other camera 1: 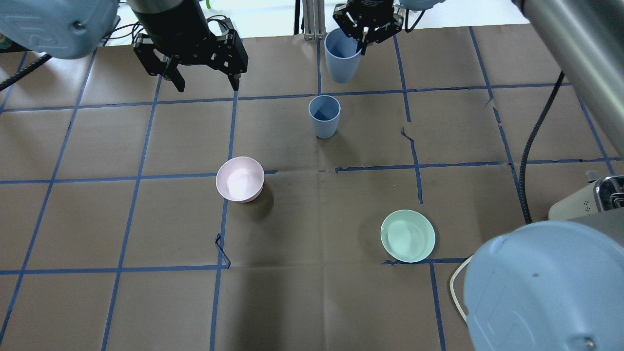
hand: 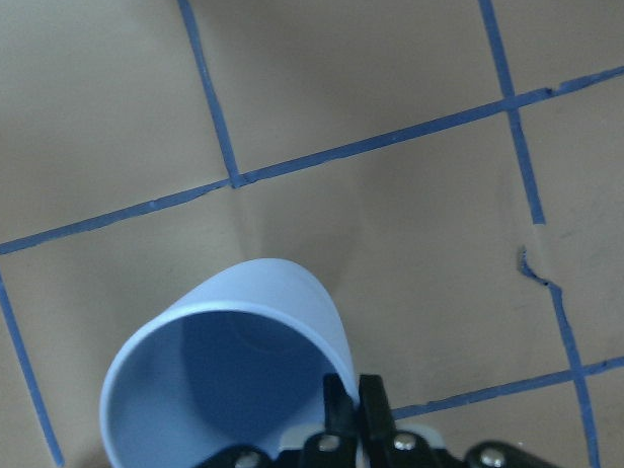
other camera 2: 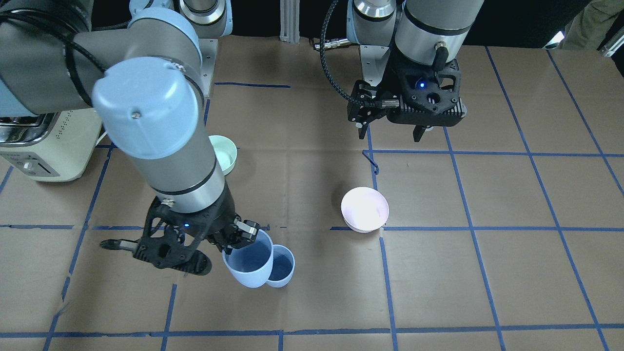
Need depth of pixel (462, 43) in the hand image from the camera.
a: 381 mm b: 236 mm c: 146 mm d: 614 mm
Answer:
a
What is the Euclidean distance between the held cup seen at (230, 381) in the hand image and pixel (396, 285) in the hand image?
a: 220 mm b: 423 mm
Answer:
a
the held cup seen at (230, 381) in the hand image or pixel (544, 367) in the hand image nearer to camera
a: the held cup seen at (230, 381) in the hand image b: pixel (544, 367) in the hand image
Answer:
a
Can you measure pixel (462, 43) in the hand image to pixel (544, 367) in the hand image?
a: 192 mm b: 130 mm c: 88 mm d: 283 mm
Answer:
d
